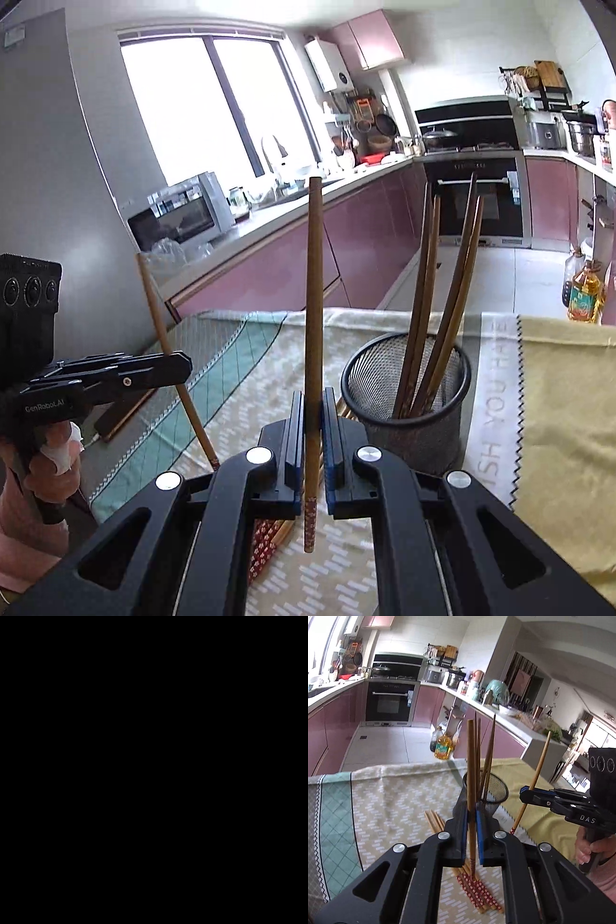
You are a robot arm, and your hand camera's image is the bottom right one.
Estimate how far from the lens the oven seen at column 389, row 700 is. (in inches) 73.3 in
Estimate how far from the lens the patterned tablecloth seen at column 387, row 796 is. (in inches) 11.0 in
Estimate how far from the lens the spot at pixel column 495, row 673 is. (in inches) 62.2 in
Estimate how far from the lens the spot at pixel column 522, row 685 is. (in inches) 126.5 in
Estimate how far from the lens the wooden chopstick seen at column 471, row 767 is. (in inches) 4.5 in
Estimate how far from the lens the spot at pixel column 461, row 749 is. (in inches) 60.5 in
